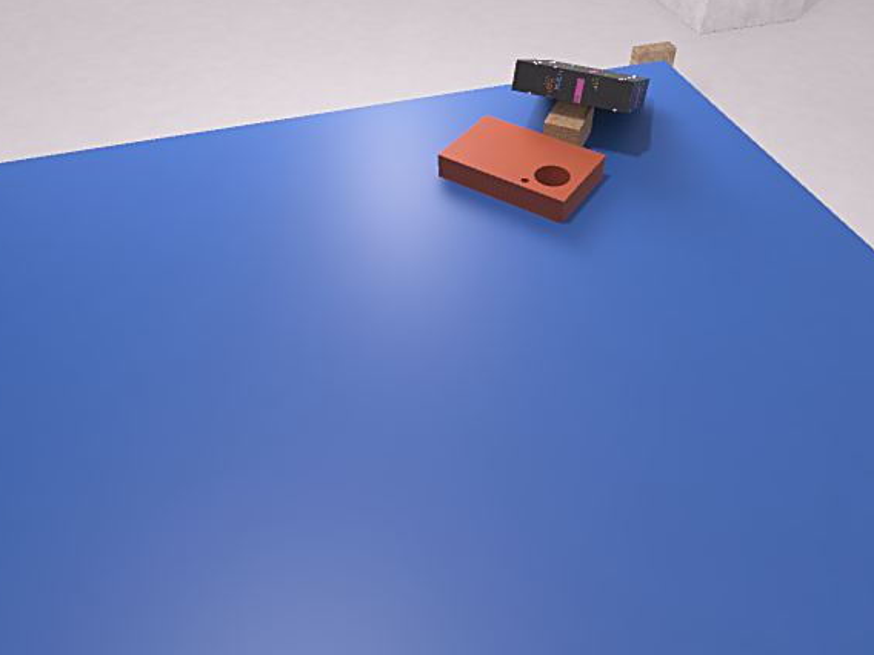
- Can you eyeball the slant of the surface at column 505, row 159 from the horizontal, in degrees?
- 0°
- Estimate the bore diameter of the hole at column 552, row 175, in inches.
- 1.8 inches
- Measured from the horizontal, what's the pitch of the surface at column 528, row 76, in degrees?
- 65°
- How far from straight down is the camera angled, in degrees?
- 43°
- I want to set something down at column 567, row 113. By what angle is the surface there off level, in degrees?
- 0°
